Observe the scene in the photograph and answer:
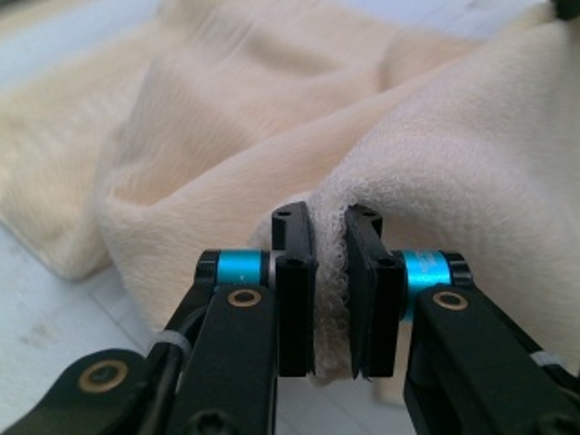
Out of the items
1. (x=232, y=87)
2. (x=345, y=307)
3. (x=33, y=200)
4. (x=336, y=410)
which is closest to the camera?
(x=345, y=307)

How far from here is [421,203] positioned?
119 mm

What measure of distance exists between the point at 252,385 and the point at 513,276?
0.343 ft

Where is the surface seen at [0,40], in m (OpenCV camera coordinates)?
(-0.247, -0.151, 0.330)

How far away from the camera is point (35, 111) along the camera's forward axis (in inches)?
10.98

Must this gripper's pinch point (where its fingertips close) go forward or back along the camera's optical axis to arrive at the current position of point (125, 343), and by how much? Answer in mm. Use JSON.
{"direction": "forward", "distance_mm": 72}

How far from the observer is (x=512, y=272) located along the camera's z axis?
4.87 inches

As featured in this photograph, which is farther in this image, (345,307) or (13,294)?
(13,294)

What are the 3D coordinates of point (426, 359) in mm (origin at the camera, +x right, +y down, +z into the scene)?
(24, 25, 68)

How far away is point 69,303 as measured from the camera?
0.642 feet

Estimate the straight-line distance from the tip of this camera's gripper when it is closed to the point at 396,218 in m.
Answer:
0.03

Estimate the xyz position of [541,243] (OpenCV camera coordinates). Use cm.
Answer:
(7.8, 0.8, 12.2)

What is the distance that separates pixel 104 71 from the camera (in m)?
0.31

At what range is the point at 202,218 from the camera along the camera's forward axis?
162mm

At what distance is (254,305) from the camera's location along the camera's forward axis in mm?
69

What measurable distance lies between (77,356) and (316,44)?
29.2 cm

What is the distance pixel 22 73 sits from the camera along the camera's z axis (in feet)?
1.00

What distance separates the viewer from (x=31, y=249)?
213 mm

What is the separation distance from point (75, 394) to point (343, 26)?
14.82 inches

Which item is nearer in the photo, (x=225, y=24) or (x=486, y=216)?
(x=486, y=216)

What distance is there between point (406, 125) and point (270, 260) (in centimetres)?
9.6

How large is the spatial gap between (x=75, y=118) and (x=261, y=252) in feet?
0.82

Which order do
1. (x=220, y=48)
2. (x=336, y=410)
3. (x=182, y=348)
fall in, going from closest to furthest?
1. (x=182, y=348)
2. (x=336, y=410)
3. (x=220, y=48)

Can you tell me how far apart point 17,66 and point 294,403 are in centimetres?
32.9

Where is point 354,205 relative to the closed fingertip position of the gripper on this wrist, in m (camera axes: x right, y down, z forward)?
(0.011, -0.011, 0.004)

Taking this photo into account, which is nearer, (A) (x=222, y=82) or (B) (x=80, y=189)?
(B) (x=80, y=189)

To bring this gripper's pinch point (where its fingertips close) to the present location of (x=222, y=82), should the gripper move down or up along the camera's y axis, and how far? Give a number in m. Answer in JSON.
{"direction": "up", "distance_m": 0.113}
